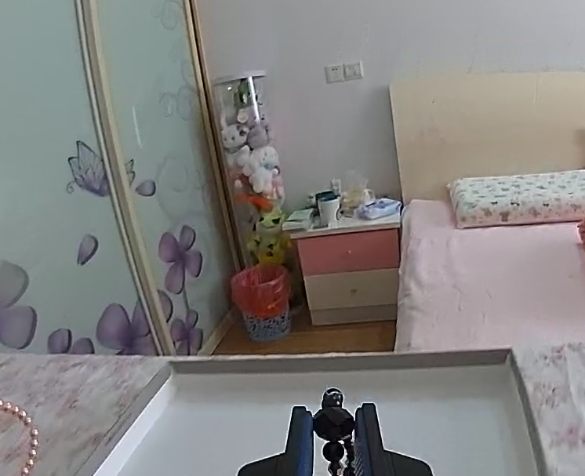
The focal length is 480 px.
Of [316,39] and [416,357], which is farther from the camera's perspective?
[316,39]

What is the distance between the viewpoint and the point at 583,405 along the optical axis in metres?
0.320

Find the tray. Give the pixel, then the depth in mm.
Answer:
[524,424], 298 mm

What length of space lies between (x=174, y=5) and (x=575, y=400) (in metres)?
2.292

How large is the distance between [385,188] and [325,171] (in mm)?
301

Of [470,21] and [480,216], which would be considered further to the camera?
[470,21]

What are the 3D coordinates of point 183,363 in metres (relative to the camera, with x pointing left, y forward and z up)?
(0.109, 0.456, -0.121)

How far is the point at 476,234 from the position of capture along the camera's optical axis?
165.2 cm

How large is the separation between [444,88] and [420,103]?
13.2cm

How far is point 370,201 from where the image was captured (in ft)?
7.091

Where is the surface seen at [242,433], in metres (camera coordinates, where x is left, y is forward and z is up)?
(0.044, 0.381, -0.162)

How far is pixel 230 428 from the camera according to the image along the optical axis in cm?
38.9

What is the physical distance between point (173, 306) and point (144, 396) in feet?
4.972

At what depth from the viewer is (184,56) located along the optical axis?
2.166m

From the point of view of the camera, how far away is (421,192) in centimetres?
216.5

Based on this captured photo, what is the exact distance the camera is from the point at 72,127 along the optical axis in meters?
1.433

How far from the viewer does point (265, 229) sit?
224.1 centimetres

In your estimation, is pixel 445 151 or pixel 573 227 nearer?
pixel 573 227
